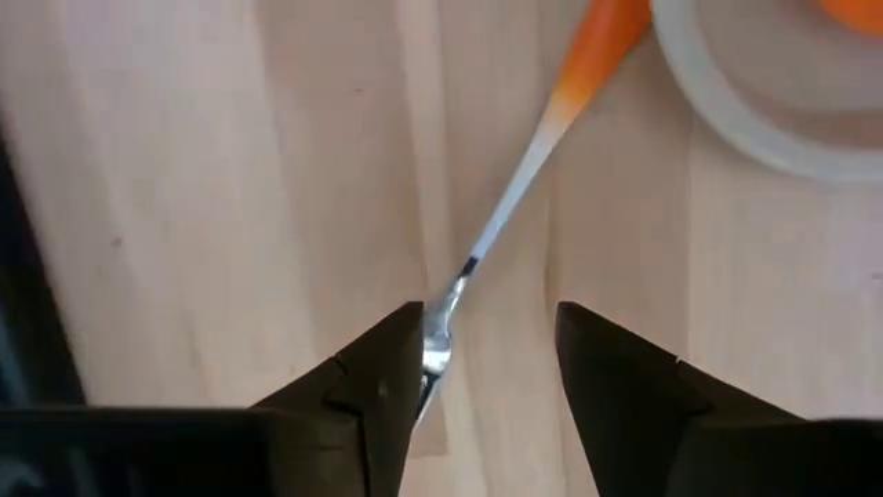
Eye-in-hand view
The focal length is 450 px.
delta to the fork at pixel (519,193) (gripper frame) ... Right by 0.016 meters, then up by 0.021 meters, then forward by 0.058 meters
